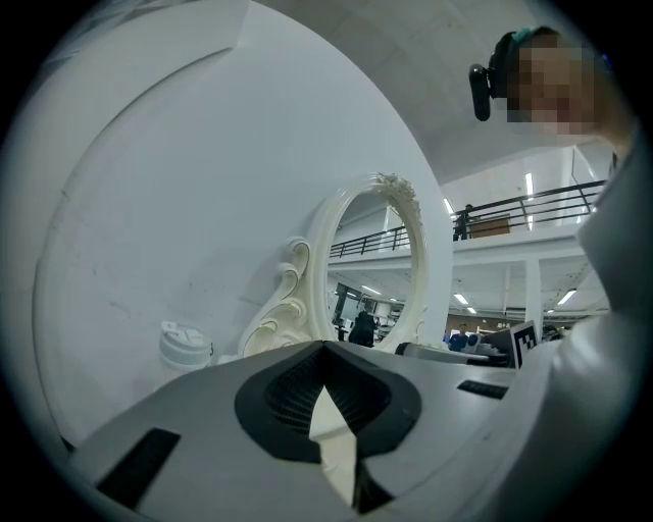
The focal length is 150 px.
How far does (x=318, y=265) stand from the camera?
333 mm

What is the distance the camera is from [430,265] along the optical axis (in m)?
0.75

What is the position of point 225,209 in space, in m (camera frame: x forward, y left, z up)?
(0.301, 0.224, 0.114)

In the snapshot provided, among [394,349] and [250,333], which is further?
[394,349]

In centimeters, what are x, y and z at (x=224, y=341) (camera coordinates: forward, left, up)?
(27.6, 21.9, -17.6)

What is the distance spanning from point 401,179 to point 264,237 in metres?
0.53

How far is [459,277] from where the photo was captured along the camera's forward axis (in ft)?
10.58

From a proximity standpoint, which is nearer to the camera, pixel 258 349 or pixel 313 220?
pixel 258 349

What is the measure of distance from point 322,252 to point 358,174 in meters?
0.37

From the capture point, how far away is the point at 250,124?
329 mm

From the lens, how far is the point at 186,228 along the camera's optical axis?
0.837 feet

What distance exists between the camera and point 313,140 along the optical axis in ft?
1.42

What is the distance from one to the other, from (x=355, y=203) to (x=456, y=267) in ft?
11.61

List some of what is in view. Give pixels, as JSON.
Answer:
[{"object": "lidded white cup", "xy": [186, 347]}]

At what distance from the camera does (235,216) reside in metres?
0.31

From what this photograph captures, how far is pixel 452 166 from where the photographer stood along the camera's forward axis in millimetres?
3238

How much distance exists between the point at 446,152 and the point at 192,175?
5.30 m
